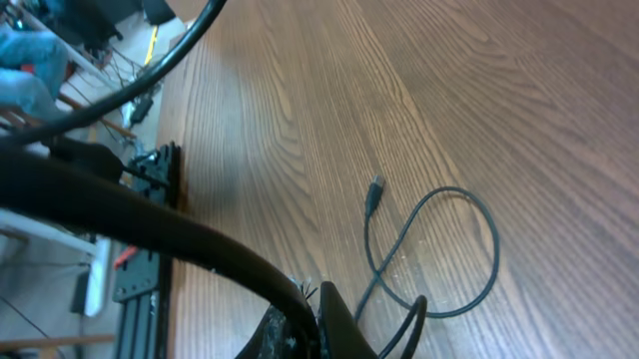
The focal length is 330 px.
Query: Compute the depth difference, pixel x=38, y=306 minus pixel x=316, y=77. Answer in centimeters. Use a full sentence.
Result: Pixel x=38, y=306 is more remote from the camera than pixel x=316, y=77 by 112.1 cm.
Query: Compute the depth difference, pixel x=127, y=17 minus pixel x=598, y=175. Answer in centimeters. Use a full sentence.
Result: Pixel x=127, y=17 is more remote from the camera than pixel x=598, y=175 by 311.2 cm.
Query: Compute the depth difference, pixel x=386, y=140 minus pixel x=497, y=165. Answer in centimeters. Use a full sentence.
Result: Pixel x=386, y=140 is more remote from the camera than pixel x=497, y=165 by 6.8 cm.
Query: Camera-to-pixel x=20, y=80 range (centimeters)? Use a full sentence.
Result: Pixel x=20, y=80 sits 126.5 cm from the camera.
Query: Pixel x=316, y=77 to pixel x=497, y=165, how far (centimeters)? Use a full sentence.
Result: The real-world distance between pixel x=316, y=77 and pixel x=497, y=165 is approximately 29.8 cm.
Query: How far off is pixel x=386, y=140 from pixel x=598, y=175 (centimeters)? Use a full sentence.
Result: Pixel x=386, y=140 lies at a distance from pixel x=598, y=175 of about 20.6 cm.
